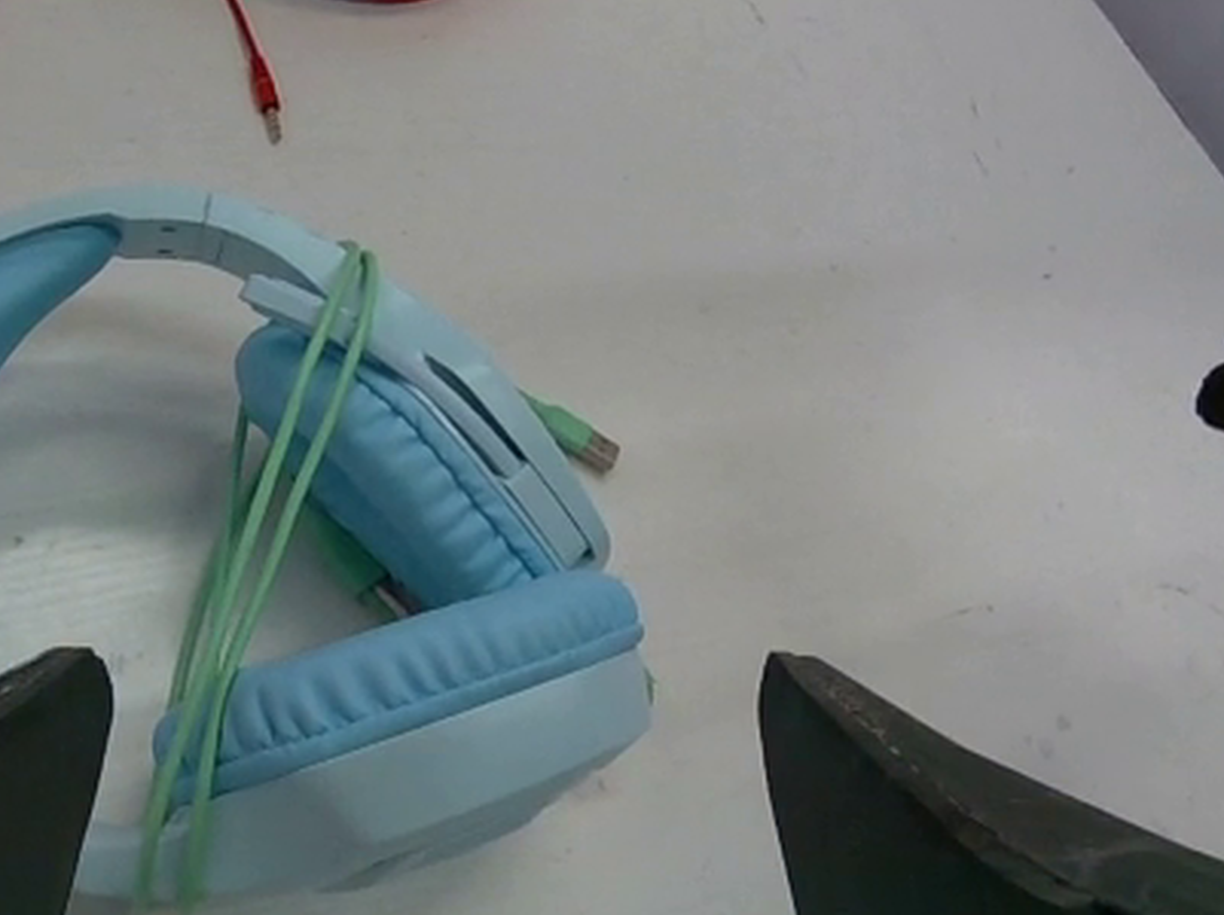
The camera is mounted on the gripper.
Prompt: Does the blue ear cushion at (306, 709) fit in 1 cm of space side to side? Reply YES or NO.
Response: NO

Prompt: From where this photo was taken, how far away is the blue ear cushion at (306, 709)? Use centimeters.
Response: 24.3 cm

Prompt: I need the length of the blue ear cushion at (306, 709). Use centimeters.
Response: 9.8 cm

